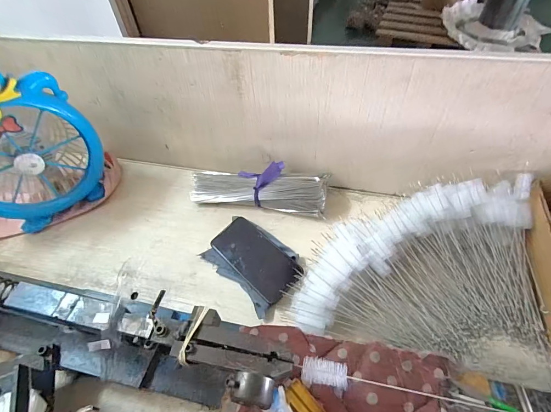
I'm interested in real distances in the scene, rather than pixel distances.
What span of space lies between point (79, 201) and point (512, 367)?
78.8 centimetres

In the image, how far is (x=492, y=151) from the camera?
486 millimetres

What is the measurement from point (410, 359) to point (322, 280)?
0.461 feet

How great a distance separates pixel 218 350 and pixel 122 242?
14.59 inches

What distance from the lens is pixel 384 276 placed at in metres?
0.454

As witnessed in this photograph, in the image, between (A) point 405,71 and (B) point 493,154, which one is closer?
(A) point 405,71

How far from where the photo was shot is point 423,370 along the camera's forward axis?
0.366 metres

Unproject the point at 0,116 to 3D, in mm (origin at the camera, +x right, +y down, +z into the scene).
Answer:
(-411, -134, 459)

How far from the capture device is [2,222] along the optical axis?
23.63 inches

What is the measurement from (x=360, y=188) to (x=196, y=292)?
36.5 centimetres

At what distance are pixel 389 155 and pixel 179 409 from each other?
504 mm

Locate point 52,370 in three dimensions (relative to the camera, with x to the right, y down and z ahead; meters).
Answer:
(-0.277, 0.204, 0.381)

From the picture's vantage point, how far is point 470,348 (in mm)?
432

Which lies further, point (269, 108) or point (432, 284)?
point (269, 108)

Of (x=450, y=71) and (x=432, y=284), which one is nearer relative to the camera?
(x=450, y=71)

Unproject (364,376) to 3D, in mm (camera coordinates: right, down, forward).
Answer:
(104, 200, 361)

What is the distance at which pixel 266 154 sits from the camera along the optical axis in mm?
605

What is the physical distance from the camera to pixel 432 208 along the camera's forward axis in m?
0.497

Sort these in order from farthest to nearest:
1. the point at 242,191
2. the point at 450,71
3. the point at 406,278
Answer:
the point at 242,191, the point at 406,278, the point at 450,71

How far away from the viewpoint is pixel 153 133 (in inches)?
24.94

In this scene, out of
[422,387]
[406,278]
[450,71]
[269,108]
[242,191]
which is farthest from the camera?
[242,191]

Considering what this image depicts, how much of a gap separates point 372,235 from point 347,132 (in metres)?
0.181

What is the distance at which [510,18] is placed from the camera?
213.7 centimetres
